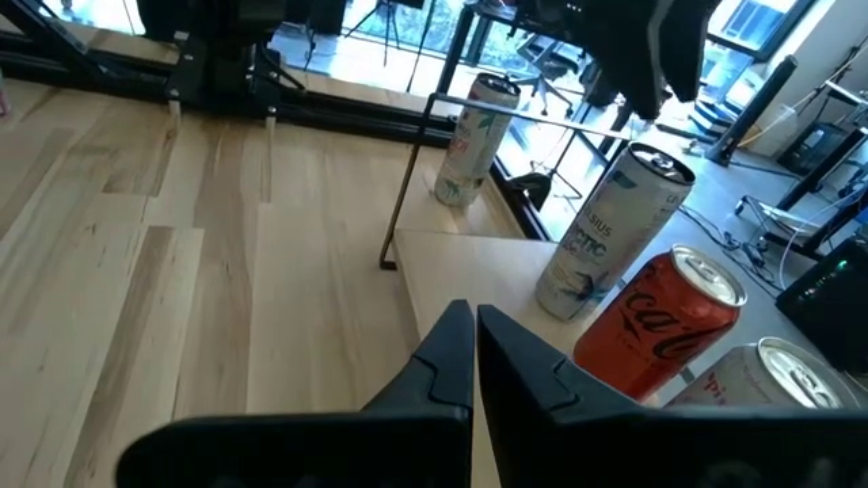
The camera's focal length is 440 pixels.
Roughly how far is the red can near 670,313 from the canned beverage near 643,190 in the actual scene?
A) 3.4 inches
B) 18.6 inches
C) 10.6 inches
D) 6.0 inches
A
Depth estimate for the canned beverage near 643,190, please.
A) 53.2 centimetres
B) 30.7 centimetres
B
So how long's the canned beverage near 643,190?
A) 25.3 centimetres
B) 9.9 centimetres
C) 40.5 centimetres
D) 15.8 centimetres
D
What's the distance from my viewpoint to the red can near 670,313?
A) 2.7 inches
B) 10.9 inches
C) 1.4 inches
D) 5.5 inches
B
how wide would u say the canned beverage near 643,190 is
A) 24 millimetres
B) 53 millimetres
B
